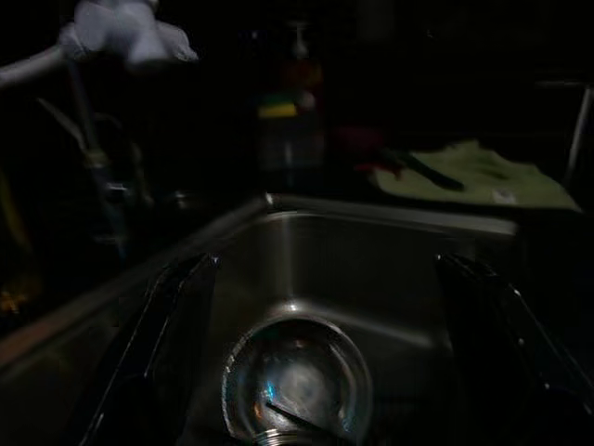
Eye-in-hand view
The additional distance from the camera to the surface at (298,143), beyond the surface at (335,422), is 30 centimeters.
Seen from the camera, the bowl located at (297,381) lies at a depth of 45 centimeters.
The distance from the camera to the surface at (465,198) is 52 centimeters.
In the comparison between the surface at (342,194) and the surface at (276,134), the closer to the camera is the surface at (342,194).
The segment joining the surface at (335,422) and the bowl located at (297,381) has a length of 6 centimeters.
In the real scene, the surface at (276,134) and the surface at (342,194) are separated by 20 centimeters, point to point.
